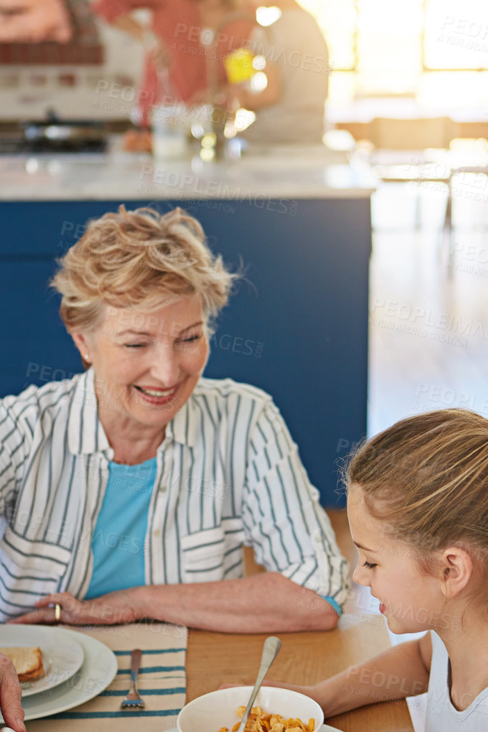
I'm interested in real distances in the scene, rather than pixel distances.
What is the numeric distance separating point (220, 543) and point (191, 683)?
39 cm

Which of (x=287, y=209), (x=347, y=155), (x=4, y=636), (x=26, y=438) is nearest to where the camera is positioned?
(x=4, y=636)

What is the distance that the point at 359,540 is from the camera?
105 centimetres

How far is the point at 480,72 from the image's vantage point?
28.9ft

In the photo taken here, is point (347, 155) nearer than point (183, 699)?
No

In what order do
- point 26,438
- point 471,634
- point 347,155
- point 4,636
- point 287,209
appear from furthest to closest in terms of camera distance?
point 347,155 → point 287,209 → point 26,438 → point 4,636 → point 471,634

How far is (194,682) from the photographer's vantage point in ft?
3.88

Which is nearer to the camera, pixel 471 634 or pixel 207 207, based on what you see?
pixel 471 634

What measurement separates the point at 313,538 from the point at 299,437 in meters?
1.79

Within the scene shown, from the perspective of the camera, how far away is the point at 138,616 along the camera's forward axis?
1.35 meters

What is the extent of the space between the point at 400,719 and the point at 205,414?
602 mm

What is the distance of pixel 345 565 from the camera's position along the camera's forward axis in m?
1.45

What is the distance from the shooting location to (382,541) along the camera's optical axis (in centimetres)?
104

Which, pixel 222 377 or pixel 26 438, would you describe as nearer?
pixel 26 438

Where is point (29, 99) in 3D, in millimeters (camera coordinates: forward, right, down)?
(6484, -1221, -1519)

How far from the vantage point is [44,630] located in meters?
1.26

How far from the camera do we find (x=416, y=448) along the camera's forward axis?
104 centimetres

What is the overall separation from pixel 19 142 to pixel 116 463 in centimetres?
281

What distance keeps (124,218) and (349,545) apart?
6.07 feet

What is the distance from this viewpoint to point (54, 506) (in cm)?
151

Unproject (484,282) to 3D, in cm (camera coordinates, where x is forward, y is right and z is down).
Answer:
(639, 138, -48)

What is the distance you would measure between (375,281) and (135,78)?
1790mm

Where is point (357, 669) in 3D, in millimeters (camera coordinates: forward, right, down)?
(1150, 117, 314)
